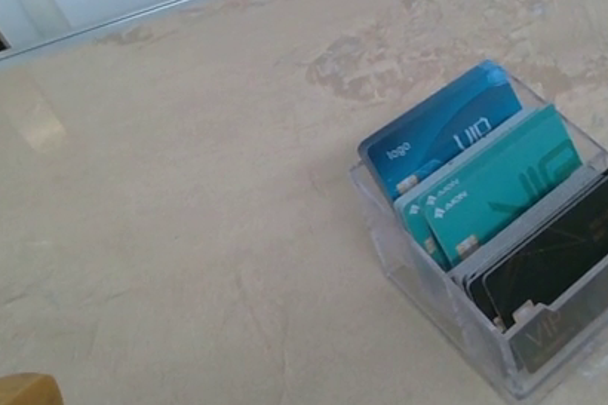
The blue credit card @ (442, 125) lands on which side, left or right, if the image is flipped side-to-side? Left
Which has less clearance from the photo's bottom edge, the blue credit card @ (442, 125) or the dark VIP card @ (534, 273)? The dark VIP card
If the image is turned a quarter turn counterclockwise, does the blue credit card @ (442, 125) end up higher or lower than the dark VIP card @ (534, 273)? Lower
If the screen darkens row by row starting at the top, which of the blue credit card @ (442, 125) or the dark VIP card @ (534, 273) goes dark first? The blue credit card
Gust hitting the dark VIP card @ (534, 273) on its centre-facing side: would it move left or right in the photo? Right
